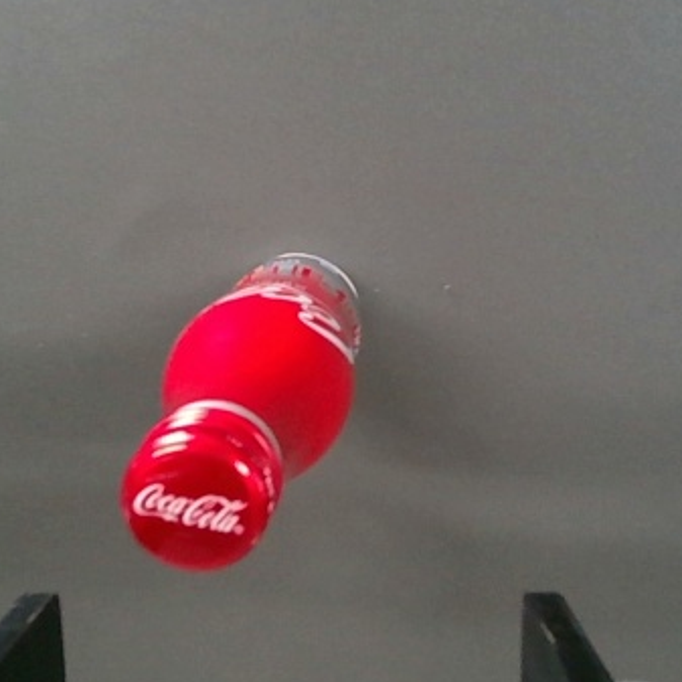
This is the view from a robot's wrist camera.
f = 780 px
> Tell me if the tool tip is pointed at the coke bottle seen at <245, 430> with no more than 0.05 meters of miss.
yes
